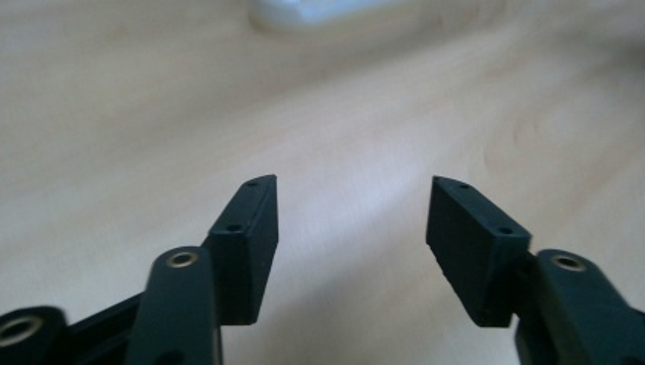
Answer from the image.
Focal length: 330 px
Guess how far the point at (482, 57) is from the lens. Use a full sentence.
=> From where the picture was taken, the point at (482, 57) is about 0.269m away.
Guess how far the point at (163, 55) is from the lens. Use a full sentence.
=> From where the picture was taken, the point at (163, 55) is about 0.228m away.
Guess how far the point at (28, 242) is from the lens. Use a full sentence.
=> From where the picture was taken, the point at (28, 242) is about 0.144m away.
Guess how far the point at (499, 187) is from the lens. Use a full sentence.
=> From where the picture was taken, the point at (499, 187) is about 0.188m away.
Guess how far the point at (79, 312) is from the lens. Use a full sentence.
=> From where the picture was taken, the point at (79, 312) is about 0.128m away.
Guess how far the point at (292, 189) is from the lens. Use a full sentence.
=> From where the picture was taken, the point at (292, 189) is about 0.174m away.
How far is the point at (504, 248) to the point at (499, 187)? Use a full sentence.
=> The segment joining the point at (504, 248) and the point at (499, 187) has a length of 0.133m.
